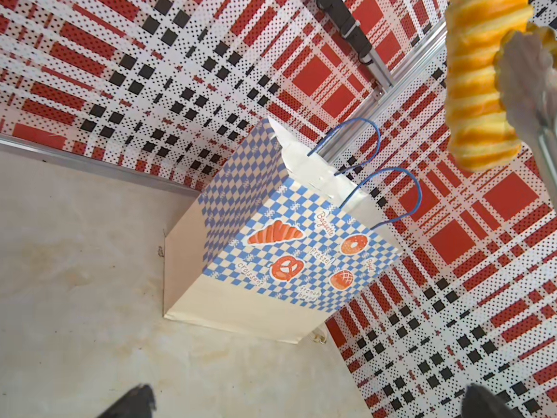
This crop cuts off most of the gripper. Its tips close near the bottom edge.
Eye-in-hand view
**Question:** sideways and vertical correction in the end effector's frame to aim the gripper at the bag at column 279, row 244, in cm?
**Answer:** Left 3.3 centimeters, then down 14.2 centimeters

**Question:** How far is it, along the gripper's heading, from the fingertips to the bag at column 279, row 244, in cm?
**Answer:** ~32.4 centimeters

